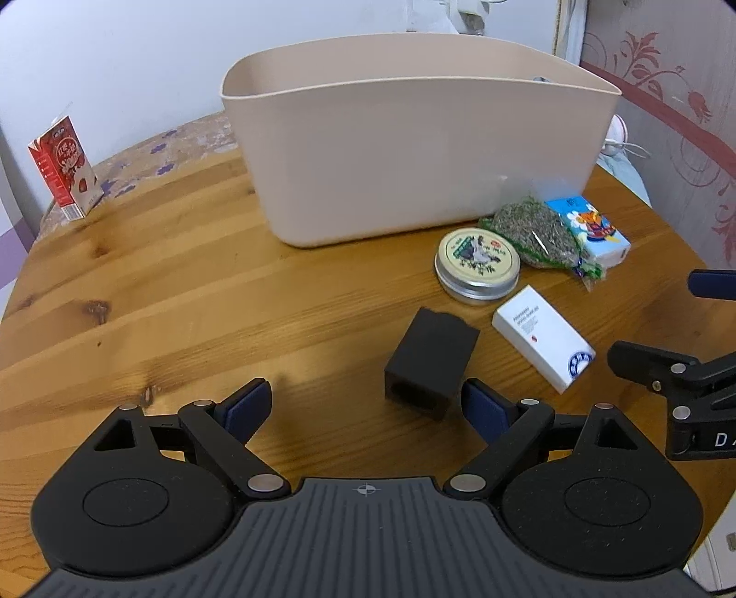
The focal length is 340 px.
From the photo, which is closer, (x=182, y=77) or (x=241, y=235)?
(x=241, y=235)

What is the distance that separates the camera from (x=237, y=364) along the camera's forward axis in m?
0.189

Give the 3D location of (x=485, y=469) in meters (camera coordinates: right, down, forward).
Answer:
(0.026, 0.036, 0.065)

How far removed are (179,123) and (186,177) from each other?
10.07 inches

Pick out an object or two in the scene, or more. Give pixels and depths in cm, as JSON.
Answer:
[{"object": "black box", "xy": [430, 366], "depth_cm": 14.4}, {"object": "desk", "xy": [184, 295], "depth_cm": 22.6}]

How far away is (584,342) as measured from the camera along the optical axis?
0.166 m

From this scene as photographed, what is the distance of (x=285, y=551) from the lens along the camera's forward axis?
4.3 centimetres

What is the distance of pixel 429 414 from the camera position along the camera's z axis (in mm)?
161

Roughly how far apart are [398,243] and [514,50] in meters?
0.284

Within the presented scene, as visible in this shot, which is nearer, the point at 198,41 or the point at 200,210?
the point at 200,210

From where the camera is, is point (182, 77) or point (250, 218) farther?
point (182, 77)

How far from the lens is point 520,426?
8.2 cm

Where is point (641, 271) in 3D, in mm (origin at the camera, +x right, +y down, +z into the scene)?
(228, -25, 217)

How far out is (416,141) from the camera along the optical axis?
0.177 meters

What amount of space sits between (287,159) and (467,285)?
12.4 centimetres

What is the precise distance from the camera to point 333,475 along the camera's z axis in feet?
0.488

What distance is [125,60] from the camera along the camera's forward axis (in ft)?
1.146

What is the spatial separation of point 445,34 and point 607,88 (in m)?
0.186
